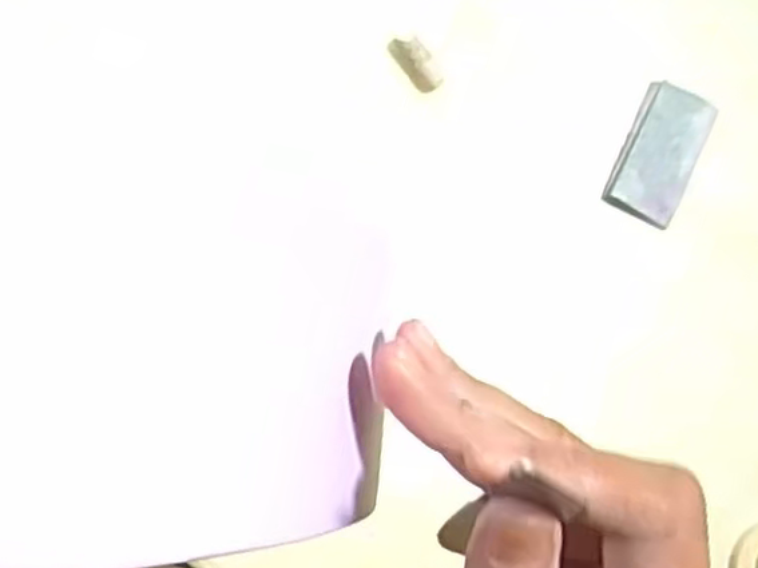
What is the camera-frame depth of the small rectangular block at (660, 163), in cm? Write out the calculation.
Opposite edges: (687, 90), (631, 215)
Real span across the view ≈ 7.7 cm
Span in pixels = √((687 − 631)² + (215 − 90)²) = 137 px
Focal length ≈ 910 px
Distance = focal length × real span ÷ span in pixels = 910 × 7.7 ÷ 137 = 51.1 cm
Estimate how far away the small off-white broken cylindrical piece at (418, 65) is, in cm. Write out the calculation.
Opposite edges: (395, 37), (435, 90)
Real span across the view ≈ 3.6 cm
Span in pixels = √((435 − 395)² + (90 − 37)²) = 66 px
Distance = focal length × real span ÷ span in pixels = 910 × 3.6 ÷ 66 = 49.6 cm
